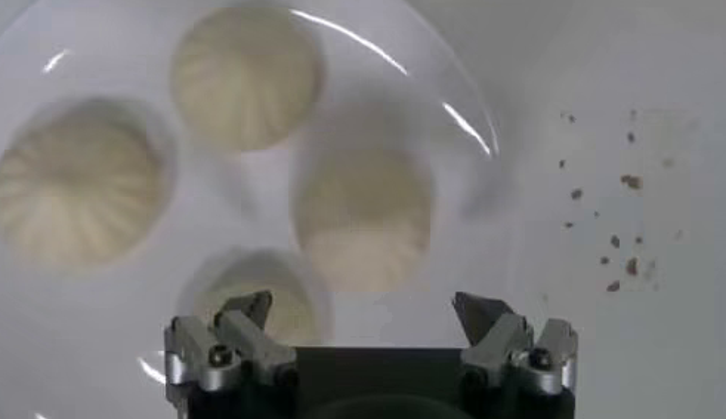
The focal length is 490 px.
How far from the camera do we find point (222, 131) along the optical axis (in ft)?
0.852

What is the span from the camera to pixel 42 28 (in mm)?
248

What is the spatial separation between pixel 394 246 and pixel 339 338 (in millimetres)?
63

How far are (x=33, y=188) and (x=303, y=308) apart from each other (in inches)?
5.89

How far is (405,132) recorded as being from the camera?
0.298m

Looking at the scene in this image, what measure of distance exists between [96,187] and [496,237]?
0.736 ft

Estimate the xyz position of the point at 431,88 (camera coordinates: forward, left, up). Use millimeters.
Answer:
(294, -41, 74)

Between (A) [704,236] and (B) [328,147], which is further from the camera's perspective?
(A) [704,236]

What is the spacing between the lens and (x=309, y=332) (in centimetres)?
26.9

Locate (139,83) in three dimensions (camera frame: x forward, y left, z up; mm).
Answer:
(273, 131, 73)

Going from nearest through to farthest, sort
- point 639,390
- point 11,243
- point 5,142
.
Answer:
point 11,243
point 5,142
point 639,390

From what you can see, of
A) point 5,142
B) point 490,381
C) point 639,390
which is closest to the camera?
point 490,381

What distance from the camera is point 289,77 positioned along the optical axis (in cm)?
26.2

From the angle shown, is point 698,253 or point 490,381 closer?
point 490,381

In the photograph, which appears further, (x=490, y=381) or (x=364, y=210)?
(x=364, y=210)

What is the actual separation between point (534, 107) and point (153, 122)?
24.2cm

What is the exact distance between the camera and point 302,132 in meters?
0.291

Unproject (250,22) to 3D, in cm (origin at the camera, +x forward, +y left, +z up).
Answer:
(26.5, 6.3, 10.5)

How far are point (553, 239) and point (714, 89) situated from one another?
164mm

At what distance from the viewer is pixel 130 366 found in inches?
10.64

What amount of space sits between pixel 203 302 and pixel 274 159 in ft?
0.306

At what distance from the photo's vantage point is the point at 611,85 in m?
0.334

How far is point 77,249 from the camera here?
227 millimetres
